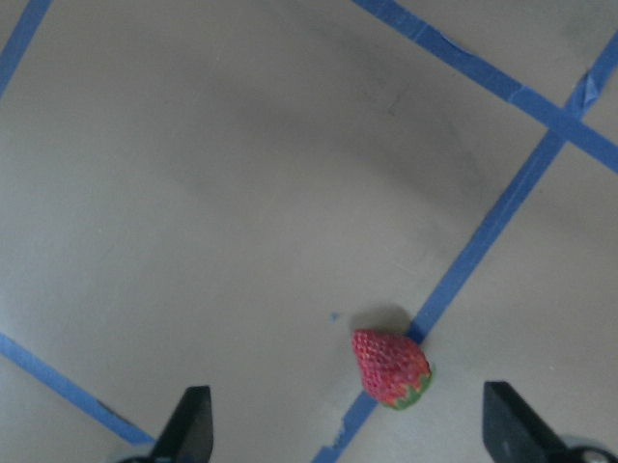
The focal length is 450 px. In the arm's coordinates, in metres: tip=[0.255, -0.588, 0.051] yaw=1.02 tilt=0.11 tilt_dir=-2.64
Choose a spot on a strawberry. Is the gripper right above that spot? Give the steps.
Strawberry: pixel (393, 366)
Where the gripper would land: (348, 345)
Offset right in the image: about 0.019 m
Offset up in the image: about -0.001 m
Image right, in the arm's axes = (cos(yaw), sin(yaw)) = (cos(1.02), sin(1.02)) = (0.523, 0.852)
Image up, in the arm's axes = (-sin(yaw), cos(yaw)) = (-0.852, 0.523)
Move = offset right * image right + offset up * image up = 0.019 * (0.523, 0.852) + (-0.001) * (-0.852, 0.523) = (0.011, 0.016) m
Goal = tip + move = (0.255, -0.588) + (0.011, 0.016) = (0.266, -0.572) m
Length of the move = sqrt(0.011^2 + 0.016^2) = 0.019 m
Lined up (within 0.02 m)? 0.019 < 0.02, so yes
